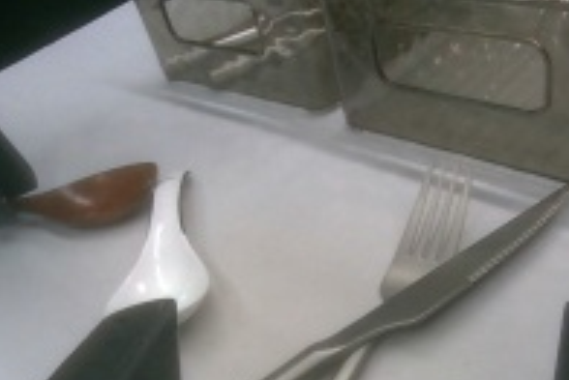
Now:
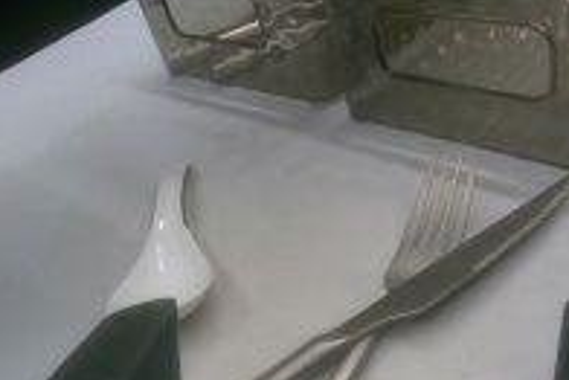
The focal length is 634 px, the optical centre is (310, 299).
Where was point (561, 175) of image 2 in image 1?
[555, 187]
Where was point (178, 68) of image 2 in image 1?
[175, 72]
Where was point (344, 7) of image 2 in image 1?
[342, 16]
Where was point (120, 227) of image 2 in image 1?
[117, 232]
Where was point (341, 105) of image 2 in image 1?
[337, 114]
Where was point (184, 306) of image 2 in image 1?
[183, 310]
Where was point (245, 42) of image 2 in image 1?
[242, 48]
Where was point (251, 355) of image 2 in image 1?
[247, 361]
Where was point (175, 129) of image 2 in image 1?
[172, 133]
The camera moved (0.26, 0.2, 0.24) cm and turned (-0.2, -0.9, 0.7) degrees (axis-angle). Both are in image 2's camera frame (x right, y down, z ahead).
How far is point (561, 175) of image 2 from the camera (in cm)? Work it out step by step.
Same point in image 1: (555, 187)
Lens distortion: small
Corrected for the turn = (555, 187) rotated by (0.2, 0.9, -0.7) degrees = (565, 181)
Shift in y = 181 - 175 = 6 px, too small to triangulate
Estimated depth ≈ 26.2 cm
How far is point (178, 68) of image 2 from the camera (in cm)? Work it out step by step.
Same point in image 1: (175, 72)
Lens distortion: small
Corrected for the turn = (175, 72) rotated by (0.2, 0.9, -0.7) degrees = (182, 72)
Shift in x = 182 - 178 = 4 px, too small to triangulate
Estimated depth ≈ 41.8 cm
